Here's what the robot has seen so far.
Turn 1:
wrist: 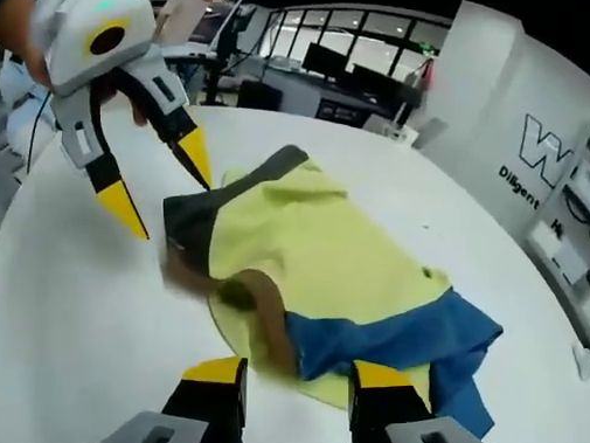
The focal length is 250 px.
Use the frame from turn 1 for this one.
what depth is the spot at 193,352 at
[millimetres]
Approximately 129mm.
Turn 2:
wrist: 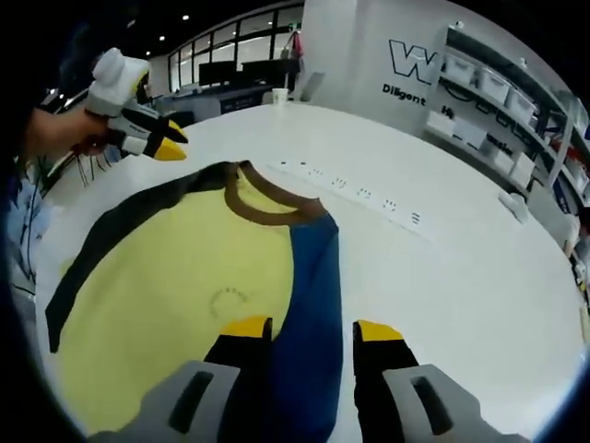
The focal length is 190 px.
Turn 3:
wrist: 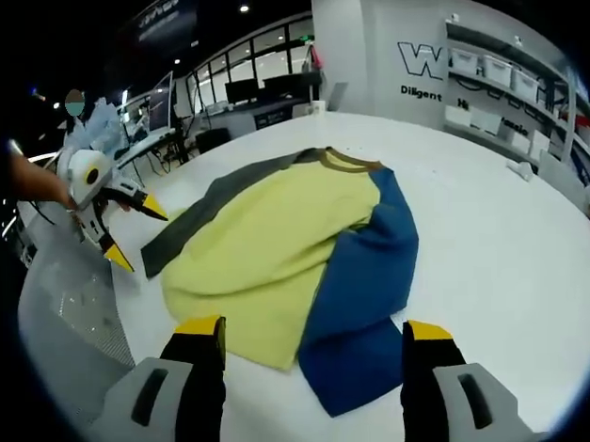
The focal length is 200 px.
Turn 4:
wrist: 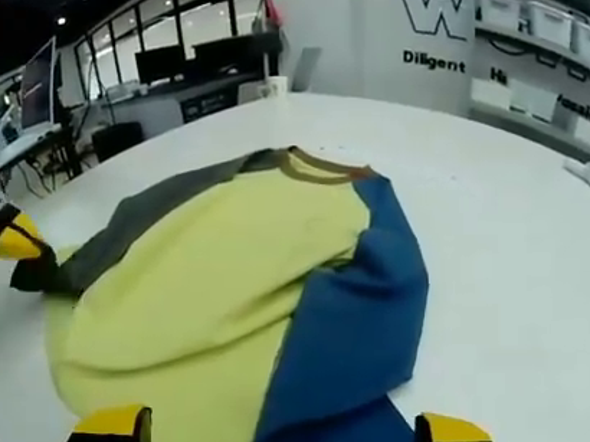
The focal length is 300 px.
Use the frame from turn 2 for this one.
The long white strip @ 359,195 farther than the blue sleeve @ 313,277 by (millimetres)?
Approximately 110mm.
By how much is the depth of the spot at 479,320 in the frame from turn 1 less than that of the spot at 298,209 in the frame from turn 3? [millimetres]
106mm.
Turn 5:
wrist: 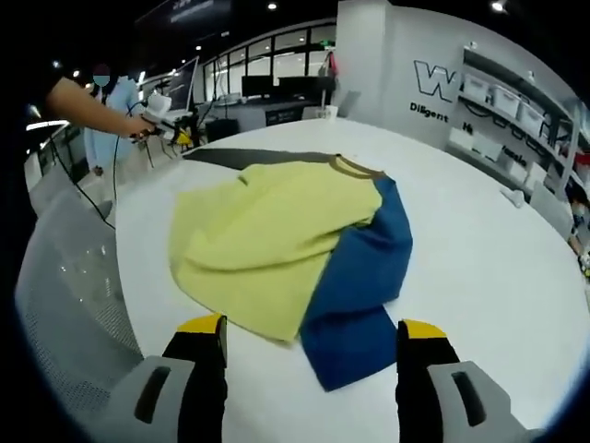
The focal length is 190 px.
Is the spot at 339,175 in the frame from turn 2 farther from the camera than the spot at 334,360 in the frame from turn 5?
Yes.
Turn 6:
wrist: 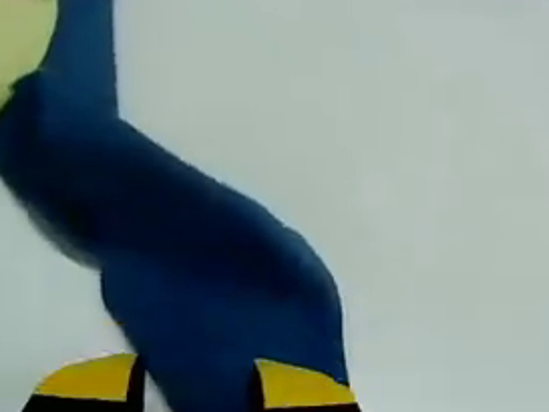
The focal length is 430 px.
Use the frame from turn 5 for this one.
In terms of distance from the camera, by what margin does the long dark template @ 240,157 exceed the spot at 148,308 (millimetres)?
Approximately 317mm.
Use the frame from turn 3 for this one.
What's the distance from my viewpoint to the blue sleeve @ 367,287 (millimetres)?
Approximately 170mm.
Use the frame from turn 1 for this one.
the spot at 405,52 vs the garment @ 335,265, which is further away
The spot at 405,52.
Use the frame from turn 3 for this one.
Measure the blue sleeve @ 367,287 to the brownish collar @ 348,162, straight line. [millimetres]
Approximately 300mm.
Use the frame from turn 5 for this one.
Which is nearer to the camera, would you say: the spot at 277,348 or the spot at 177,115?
The spot at 277,348.
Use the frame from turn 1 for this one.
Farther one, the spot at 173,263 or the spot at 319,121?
The spot at 319,121.
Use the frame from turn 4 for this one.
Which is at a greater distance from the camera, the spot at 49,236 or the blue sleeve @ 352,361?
The spot at 49,236.
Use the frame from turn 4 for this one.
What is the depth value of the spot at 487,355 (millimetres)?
Approximately 176mm.
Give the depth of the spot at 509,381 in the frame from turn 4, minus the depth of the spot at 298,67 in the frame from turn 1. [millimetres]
-2246mm.
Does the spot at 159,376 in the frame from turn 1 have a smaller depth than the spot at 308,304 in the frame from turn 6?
Yes.
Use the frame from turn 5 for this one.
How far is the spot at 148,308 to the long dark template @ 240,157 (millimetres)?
Approximately 427mm.
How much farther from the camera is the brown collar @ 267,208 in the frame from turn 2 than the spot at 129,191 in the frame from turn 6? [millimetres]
51mm.
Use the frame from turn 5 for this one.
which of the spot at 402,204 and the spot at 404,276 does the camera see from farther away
The spot at 402,204.
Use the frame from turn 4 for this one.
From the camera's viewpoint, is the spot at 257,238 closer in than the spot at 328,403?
No.
